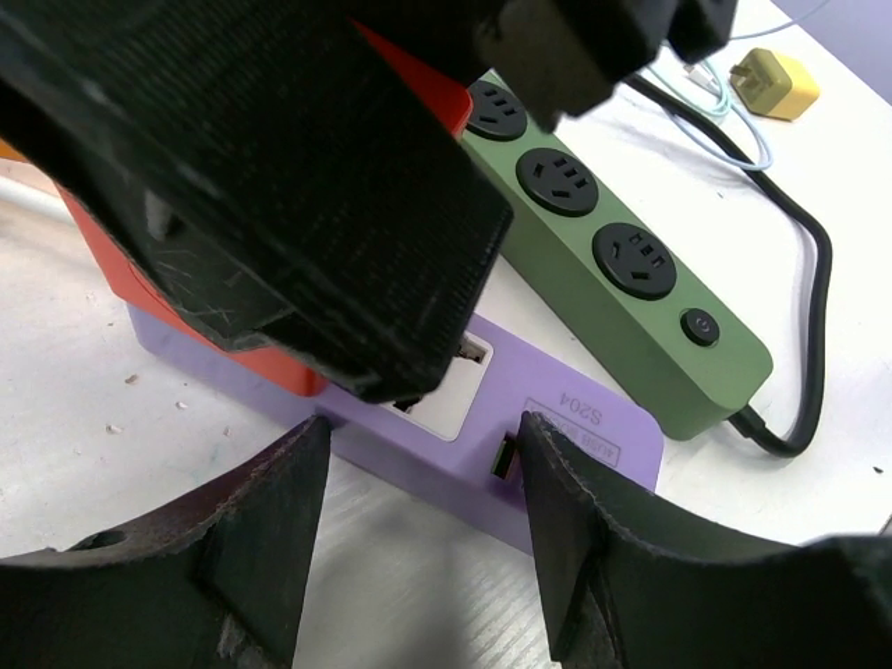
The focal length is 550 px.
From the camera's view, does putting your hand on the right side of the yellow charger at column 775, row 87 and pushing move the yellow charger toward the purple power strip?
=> Yes.
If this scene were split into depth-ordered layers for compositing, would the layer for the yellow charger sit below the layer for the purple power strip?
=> Yes.
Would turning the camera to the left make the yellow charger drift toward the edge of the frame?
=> Yes.
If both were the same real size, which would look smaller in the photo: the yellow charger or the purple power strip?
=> The yellow charger.
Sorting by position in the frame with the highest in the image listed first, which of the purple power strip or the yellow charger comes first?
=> The yellow charger.
